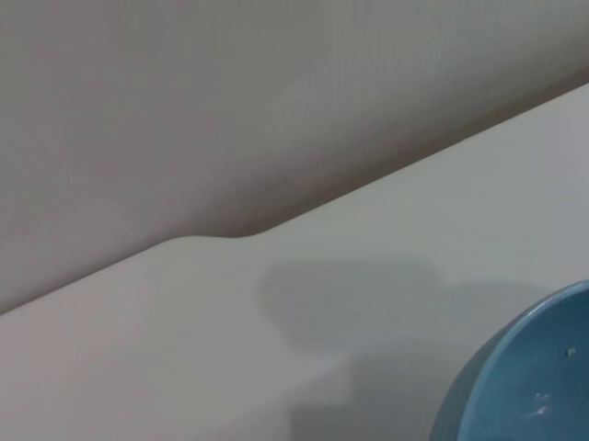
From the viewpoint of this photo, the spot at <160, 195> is 34.3 cm away.
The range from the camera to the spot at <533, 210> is 34.2 cm.
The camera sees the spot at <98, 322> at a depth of 34.7 cm.
